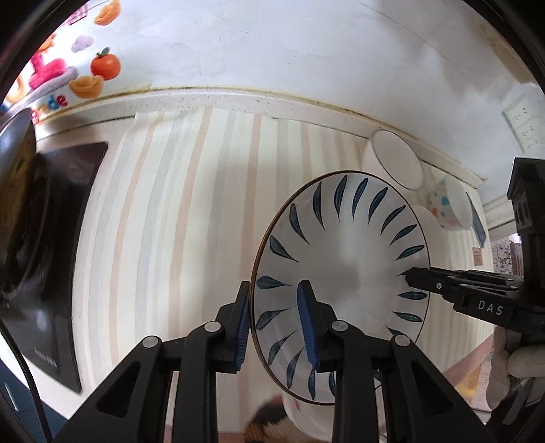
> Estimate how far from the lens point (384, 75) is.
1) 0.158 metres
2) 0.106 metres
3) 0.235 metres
3
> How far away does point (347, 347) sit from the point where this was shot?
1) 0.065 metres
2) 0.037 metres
1
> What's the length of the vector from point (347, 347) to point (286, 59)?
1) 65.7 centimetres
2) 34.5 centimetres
2
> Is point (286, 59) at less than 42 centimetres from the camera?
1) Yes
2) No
1
